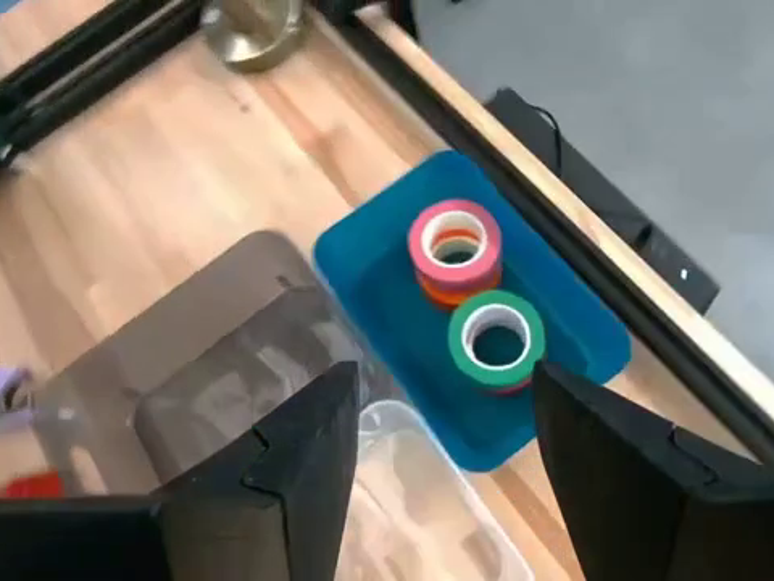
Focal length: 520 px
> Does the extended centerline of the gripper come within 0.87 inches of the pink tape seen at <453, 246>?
no
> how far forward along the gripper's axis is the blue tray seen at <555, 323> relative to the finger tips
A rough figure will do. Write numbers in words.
ten inches
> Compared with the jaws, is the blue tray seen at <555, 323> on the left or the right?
right
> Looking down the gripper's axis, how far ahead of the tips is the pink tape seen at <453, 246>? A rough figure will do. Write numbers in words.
eleven inches
